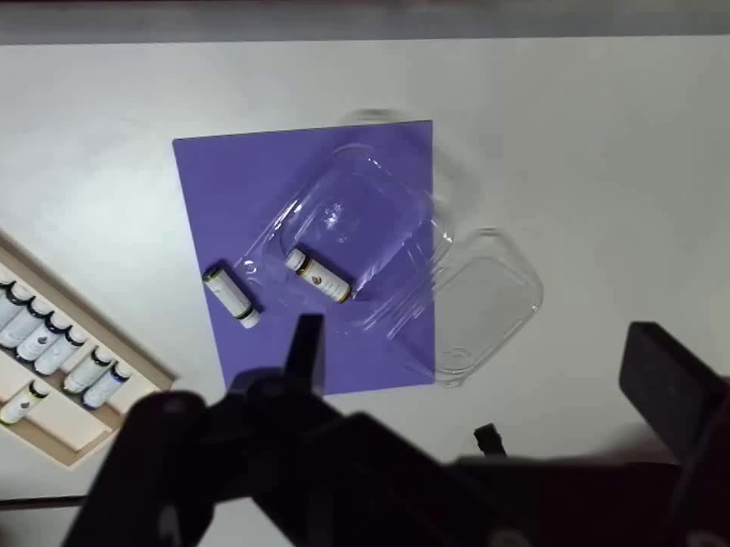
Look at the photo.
need distance pixel (194, 50) to the purple mat at (224, 175) -> 12.1 cm.
How far away does pixel (194, 50) sit from the point where this was shot? -> 52.4 cm.
Which is closer: pixel (81, 456), pixel (405, 74)? -> Pixel (405, 74).
is the purple mat at (224, 175) behind pixel (560, 485) depth-wise
(yes/no) -> Yes.
